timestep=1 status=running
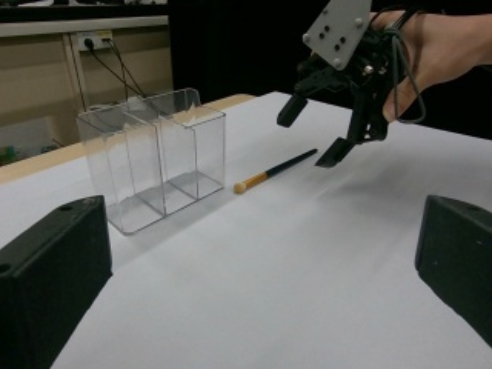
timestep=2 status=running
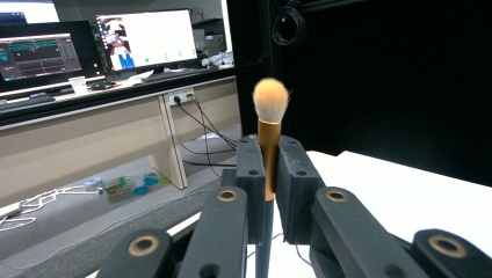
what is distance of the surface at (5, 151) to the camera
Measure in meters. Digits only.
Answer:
1.151
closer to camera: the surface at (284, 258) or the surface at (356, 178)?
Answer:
surface at (284, 258)
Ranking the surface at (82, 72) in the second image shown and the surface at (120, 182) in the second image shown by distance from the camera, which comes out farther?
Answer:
surface at (120, 182) in the second image shown
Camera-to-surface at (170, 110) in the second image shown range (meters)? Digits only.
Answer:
1.591
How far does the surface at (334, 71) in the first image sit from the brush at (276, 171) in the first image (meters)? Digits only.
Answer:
0.133
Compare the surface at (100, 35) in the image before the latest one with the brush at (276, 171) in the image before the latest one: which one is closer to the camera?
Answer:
brush at (276, 171) in the image before the latest one
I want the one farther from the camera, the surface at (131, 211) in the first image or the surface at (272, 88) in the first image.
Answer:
surface at (272, 88) in the first image
